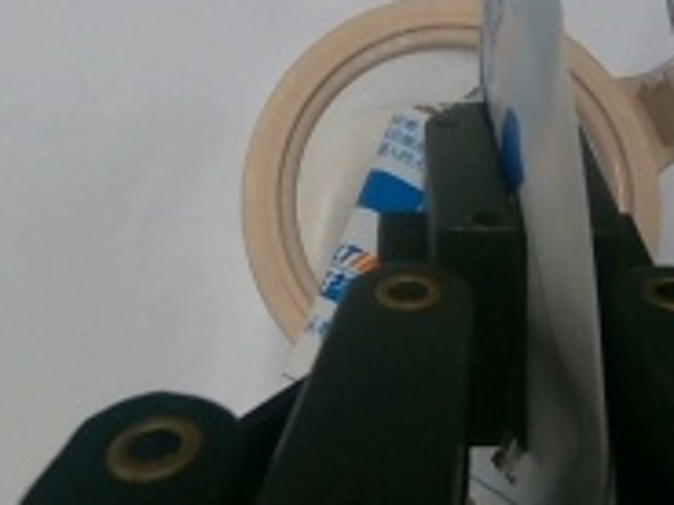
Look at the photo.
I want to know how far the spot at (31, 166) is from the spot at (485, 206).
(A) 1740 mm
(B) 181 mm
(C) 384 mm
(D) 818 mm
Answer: B
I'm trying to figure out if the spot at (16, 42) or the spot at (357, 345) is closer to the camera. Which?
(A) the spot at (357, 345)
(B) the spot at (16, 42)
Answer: A
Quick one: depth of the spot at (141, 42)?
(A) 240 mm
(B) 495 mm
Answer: A
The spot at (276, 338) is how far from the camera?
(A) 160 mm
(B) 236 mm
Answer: B
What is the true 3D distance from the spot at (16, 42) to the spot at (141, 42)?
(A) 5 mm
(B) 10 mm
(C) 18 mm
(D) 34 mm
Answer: D
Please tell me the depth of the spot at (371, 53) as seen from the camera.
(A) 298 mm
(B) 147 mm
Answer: B
